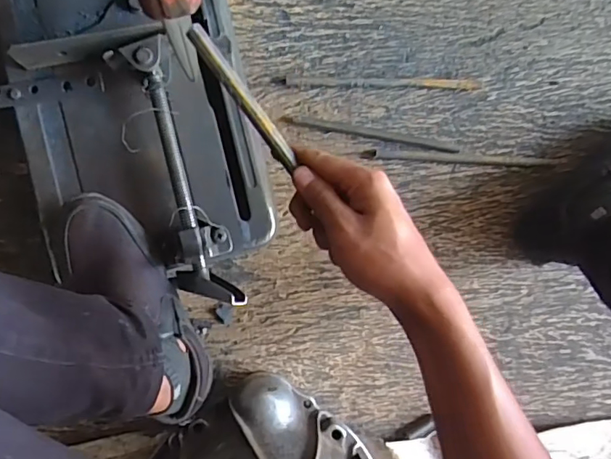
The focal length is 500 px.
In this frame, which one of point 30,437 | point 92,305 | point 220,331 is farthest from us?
point 220,331

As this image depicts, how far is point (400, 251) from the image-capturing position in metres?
0.314

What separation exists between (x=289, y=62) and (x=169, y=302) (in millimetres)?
341

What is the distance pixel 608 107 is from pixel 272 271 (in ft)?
1.659

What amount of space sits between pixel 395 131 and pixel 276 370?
349 millimetres

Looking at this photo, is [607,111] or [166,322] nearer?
[166,322]

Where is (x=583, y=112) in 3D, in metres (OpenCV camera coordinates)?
(0.375, -0.157, 0.679)

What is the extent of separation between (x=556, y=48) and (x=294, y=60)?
355 millimetres

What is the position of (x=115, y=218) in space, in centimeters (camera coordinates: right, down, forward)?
(-19.3, -1.1, 51.2)

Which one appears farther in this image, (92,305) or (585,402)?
(585,402)

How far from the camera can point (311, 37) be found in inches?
25.72

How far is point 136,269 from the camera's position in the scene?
20.22 inches

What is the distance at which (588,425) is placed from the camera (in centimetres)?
67.3

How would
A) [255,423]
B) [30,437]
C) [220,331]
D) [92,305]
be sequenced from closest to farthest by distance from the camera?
[30,437] → [92,305] → [255,423] → [220,331]

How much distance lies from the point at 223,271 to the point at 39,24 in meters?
0.351

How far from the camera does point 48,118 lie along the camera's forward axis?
559mm

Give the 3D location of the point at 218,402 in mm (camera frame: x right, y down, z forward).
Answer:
(-110, 217, 630)

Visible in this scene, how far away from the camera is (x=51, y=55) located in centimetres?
52.4

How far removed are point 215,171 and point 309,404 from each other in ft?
1.039

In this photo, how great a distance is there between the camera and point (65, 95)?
559 millimetres

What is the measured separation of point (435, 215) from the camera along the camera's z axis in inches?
26.21

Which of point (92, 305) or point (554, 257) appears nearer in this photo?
point (92, 305)

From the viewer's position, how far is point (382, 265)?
313 mm
